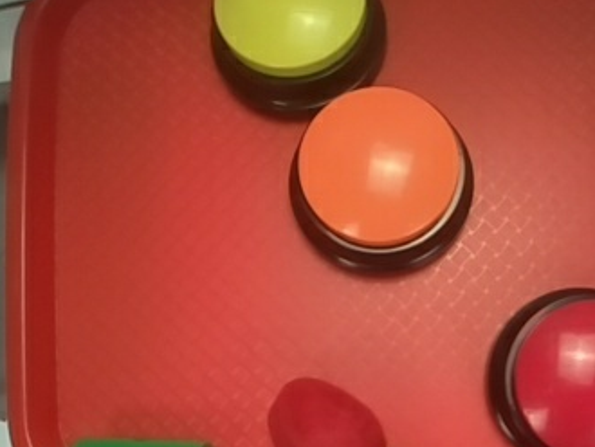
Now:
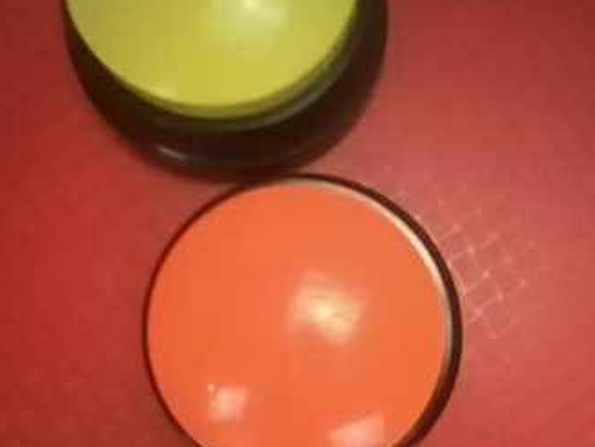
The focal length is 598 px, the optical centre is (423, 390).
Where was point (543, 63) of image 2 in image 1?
[477, 8]
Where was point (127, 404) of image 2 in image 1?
[286, 254]
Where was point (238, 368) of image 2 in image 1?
[349, 188]
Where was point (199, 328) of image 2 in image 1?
[323, 173]
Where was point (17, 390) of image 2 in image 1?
[221, 261]
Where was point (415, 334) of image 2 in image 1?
[439, 150]
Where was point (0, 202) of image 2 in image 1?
[193, 161]
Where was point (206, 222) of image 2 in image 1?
[315, 120]
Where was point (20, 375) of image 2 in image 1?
[222, 252]
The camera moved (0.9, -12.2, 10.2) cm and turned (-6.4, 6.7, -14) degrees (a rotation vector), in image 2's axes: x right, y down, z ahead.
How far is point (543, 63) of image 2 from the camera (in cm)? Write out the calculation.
Same point in image 1: (477, 8)
Lens distortion: too large to triangulate
Depth by eye ≈ 18.0 cm
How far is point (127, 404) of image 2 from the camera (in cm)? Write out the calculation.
Same point in image 1: (286, 254)
Lens distortion: small
With the camera's turn undone = (286, 254) rotated by (6.4, -6.7, 14) degrees = (253, 136)
Shift in y = 136 − 404 = -268 px
Pixels from centre = 136 − 390 = -254 px
Depth = (focal length × move down − pixels from centre × move ahead) / shift = (598 × (-12.2) − (-254) × 10.2) / (-268) = (-7295.6 − (-2590.8)) / (-268) = -4704.8 / (-268) = 17.6 cm
